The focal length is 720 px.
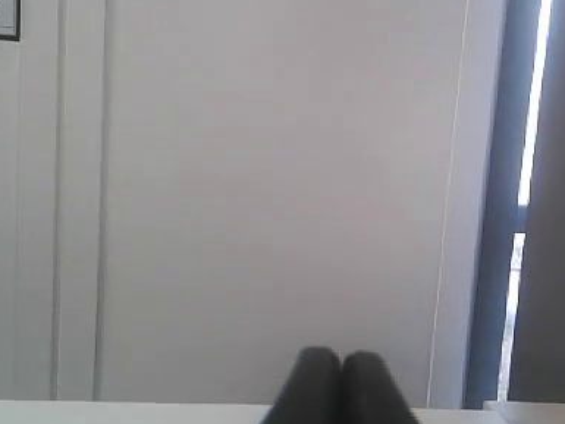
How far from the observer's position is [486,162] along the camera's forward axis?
98.3cm

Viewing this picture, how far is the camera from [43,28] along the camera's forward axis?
1008 mm

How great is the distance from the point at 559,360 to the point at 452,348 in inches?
5.97

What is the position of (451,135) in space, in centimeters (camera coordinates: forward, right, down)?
(98.5, 23.3, -10.6)

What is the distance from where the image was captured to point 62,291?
1.044m

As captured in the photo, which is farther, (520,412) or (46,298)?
(46,298)

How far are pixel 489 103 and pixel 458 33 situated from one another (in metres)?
0.105

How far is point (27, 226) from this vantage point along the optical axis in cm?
103.4

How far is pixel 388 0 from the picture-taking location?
0.977 metres

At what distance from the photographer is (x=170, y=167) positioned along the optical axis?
3.324 feet

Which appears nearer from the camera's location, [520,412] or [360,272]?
[520,412]

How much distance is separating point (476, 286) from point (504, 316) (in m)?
0.058

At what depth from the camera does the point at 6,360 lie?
1062mm

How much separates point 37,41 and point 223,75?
0.826 feet

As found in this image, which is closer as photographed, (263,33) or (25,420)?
(25,420)

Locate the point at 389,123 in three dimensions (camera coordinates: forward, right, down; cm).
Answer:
(99.3, 14.8, -12.2)

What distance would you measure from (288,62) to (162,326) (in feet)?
1.347

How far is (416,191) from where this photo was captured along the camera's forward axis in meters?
1.000

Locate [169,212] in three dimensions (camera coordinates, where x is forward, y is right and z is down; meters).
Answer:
(1.020, -0.156, 0.000)

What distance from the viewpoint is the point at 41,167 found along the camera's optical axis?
1.025 metres

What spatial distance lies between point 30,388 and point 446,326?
0.596 metres
